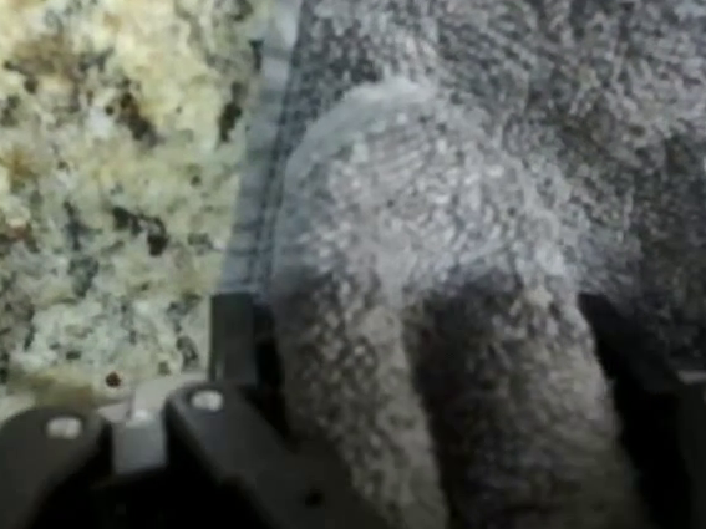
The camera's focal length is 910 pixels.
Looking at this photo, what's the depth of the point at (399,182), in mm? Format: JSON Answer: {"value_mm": 140}
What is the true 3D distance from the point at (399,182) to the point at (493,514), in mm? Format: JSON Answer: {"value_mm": 50}
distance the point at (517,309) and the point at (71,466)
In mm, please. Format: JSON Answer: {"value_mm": 66}
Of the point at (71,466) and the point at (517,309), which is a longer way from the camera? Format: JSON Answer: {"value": "point at (517,309)"}
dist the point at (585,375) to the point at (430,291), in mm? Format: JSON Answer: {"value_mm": 24}
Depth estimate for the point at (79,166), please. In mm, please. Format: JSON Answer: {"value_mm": 171}
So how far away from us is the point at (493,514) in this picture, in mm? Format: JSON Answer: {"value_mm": 126}
